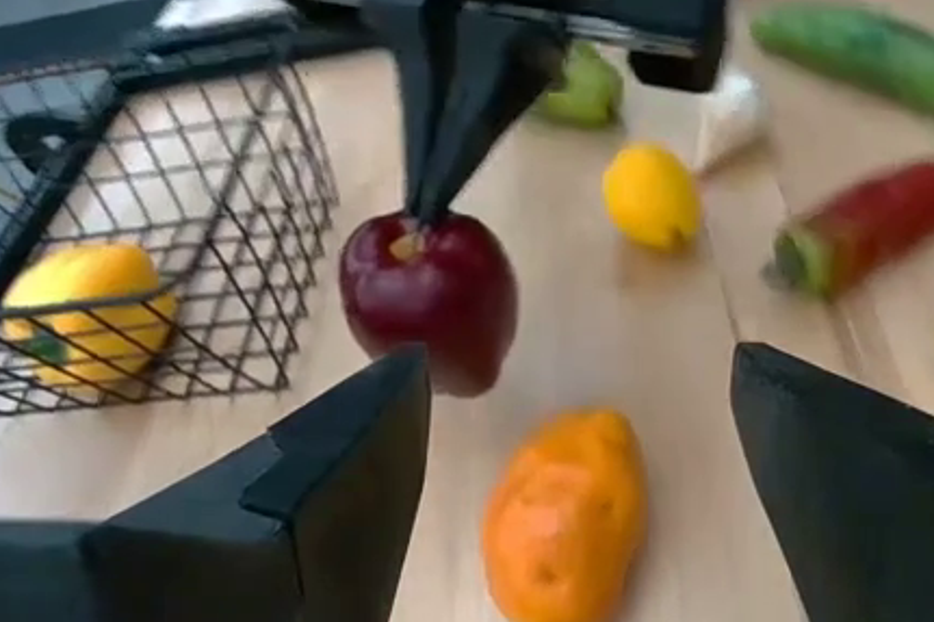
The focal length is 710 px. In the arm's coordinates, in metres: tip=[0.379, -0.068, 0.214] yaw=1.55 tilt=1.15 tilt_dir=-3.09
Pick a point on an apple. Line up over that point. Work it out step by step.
Apple: at (432, 297)
Where the gripper would land: below the picture
Offset right in the picture ≈ -0.058 m
Offset up in the picture ≈ 0.113 m
Picture right, in the arm's axes = (cos(yaw), sin(yaw)) = (cos(1.55), sin(1.55)) = (0.021, 1.000)
Picture up, in the arm's axes = (-sin(yaw), cos(yaw)) = (-1.000, 0.021)
Move = offset right × picture right + offset up × picture up = -0.058 × (0.021, 1.000) + 0.113 × (-1.000, 0.021) = (-0.114, -0.056) m
New position = tip + move = (0.379, -0.068) + (-0.114, -0.056) = (0.265, -0.124) m
Distance to move = √((-0.114)² + (-0.056)²) = 0.127 m
Lined up to begin with (within 0.02 m)? 0.127 ≥ 0.02, so no
